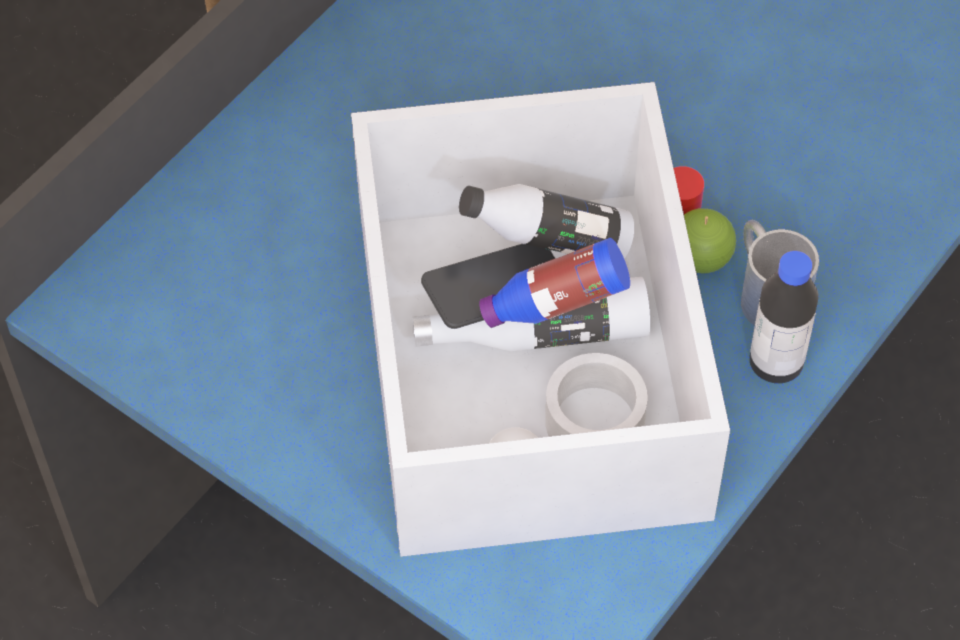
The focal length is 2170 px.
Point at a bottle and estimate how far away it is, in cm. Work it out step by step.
Location: (547, 218)
Opposite edges: (460, 199), (632, 240)
Size in pixels = √((632 − 460)² + (240 − 199)²) = 177 px
Actual size ≈ 17.9 cm
Distance from the camera = focal length × actual size ÷ size in pixels = 2170 × 17.9 ÷ 177 = 219.5 cm
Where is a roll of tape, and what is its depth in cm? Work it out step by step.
Location: (599, 377)
Opposite edges: (546, 397), (645, 386)
Size in pixels = √((645 − 546)² + (397 − 386)²) = 100 px
Actual size ≈ 9.6 cm
Distance from the camera = focal length × actual size ÷ size in pixels = 2170 × 9.6 ÷ 100 = 208.3 cm
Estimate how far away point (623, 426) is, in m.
2.07
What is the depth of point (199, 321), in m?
2.20
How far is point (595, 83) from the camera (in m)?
2.36
